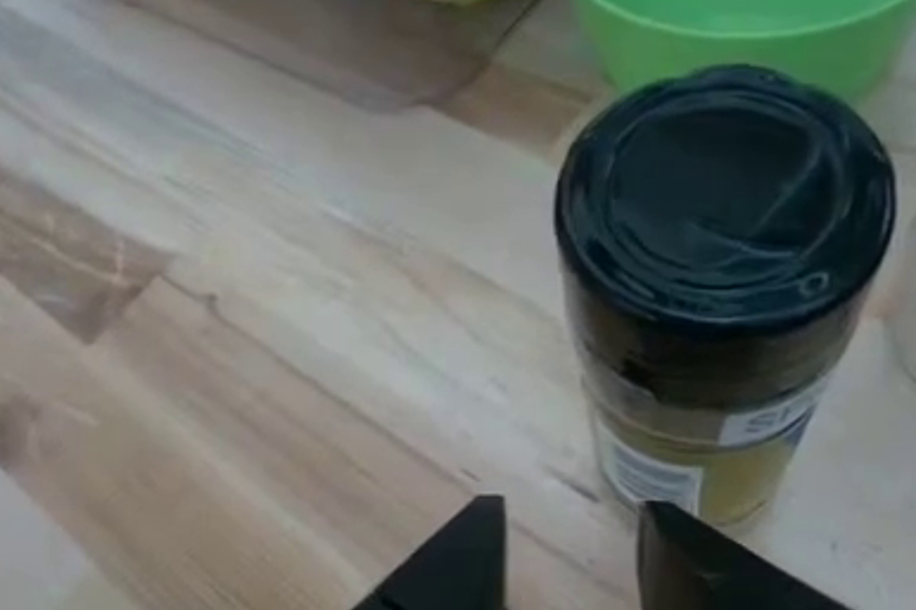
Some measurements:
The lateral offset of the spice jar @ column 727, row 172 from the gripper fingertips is 2 centimeters to the right.
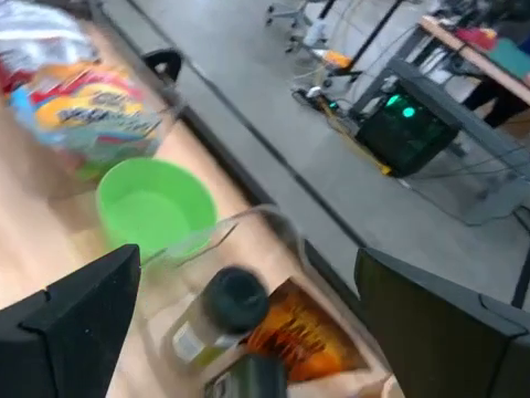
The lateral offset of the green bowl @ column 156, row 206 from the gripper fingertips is 8 centimeters to the left.
